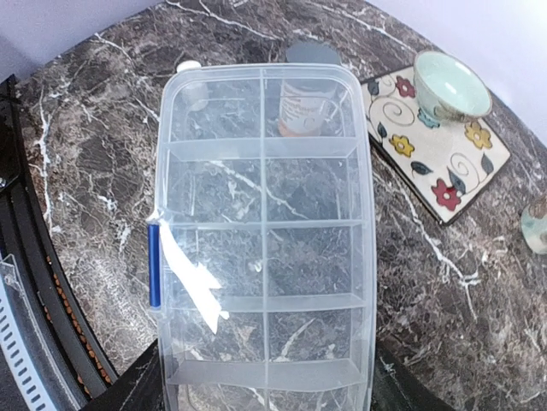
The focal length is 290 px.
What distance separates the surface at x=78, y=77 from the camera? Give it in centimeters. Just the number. 38.3
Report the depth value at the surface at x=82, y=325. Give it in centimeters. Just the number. 23.5
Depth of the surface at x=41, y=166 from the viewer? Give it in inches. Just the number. 12.2
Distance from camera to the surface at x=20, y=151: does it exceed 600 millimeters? nope
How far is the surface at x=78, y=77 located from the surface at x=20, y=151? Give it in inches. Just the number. 6.1
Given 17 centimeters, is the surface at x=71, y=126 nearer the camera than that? nope
